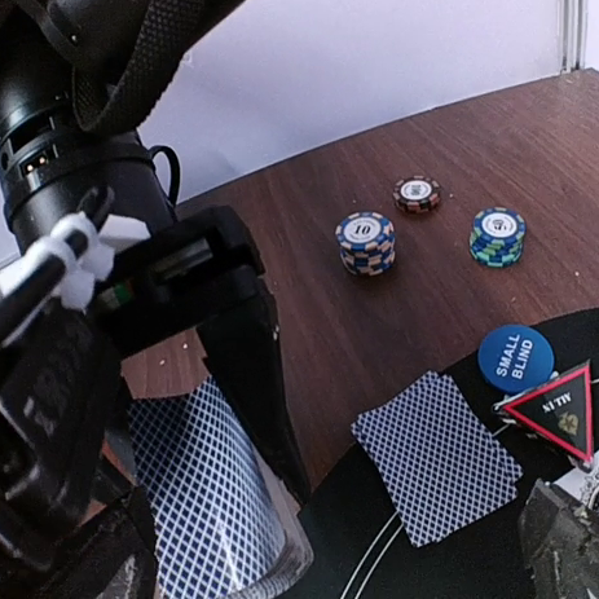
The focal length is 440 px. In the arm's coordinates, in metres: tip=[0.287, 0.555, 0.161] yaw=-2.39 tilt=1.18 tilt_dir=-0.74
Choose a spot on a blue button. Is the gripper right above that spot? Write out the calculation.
Blue button: pixel (515, 356)
Going straight down, the gripper lands at: (394, 573)
Gap right in the picture ≈ 0.083 m
Gap up in the picture ≈ 0.118 m
Picture right, in the arm's axes = (cos(yaw), sin(yaw)) = (cos(-2.39), sin(-2.39)) = (-0.731, -0.683)
Picture up, in the arm's axes = (-sin(yaw), cos(yaw)) = (0.683, -0.731)
Move = gap right × picture right + gap up × picture up = 0.083 × (-0.731, -0.683) + 0.118 × (0.683, -0.731) = (0.020, -0.143) m
New position = tip + move = (0.287, 0.555) + (0.020, -0.143) = (0.307, 0.412) m
Length of the move = √(0.020² + (-0.143)²) = 0.144 m
Lined up (within 0.02 m)? 0.144 ≥ 0.02, so no
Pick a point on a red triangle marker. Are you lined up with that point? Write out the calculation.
Red triangle marker: pixel (555, 410)
Going straight down, the gripper lands at: (394, 573)
Gap right in the picture ≈ 0.097 m
Gap up in the picture ≈ 0.075 m
Picture right, in the arm's axes = (cos(yaw), sin(yaw)) = (cos(-2.39), sin(-2.39)) = (-0.731, -0.683)
Picture up, in the arm's axes = (-sin(yaw), cos(yaw)) = (0.683, -0.731)
Move = gap right × picture right + gap up × picture up = 0.097 × (-0.731, -0.683) + 0.075 × (0.683, -0.731) = (-0.020, -0.121) m
New position = tip + move = (0.287, 0.555) + (-0.020, -0.121) = (0.267, 0.434) m
Length of the move = √((-0.020)² + (-0.121)²) = 0.123 m
Lined up (within 0.02 m)? 0.123 ≥ 0.02, so no
